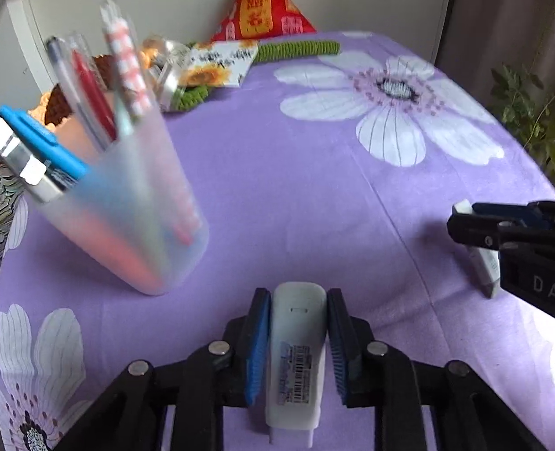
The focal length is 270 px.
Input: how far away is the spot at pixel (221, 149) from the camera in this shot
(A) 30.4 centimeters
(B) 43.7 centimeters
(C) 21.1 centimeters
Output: (C)
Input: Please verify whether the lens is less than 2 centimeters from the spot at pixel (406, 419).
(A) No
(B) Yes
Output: (A)
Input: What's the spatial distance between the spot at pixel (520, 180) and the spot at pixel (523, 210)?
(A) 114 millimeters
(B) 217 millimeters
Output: (A)
